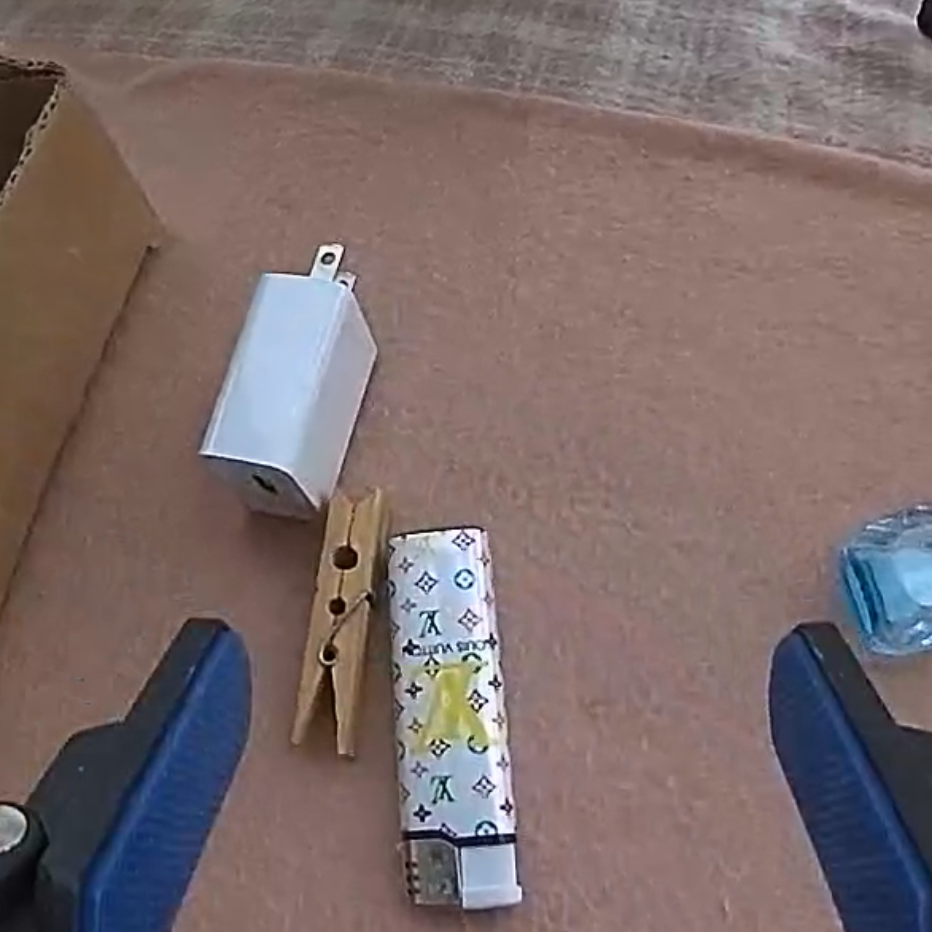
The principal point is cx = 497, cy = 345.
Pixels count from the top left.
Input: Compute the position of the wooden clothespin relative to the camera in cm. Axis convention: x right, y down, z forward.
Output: (-3.5, 5.2, 20.3)
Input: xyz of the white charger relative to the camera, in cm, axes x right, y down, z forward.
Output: (-4.6, 0.2, 20.7)
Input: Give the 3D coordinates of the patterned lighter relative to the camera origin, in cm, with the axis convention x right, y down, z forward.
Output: (-1.1, 6.7, 19.3)
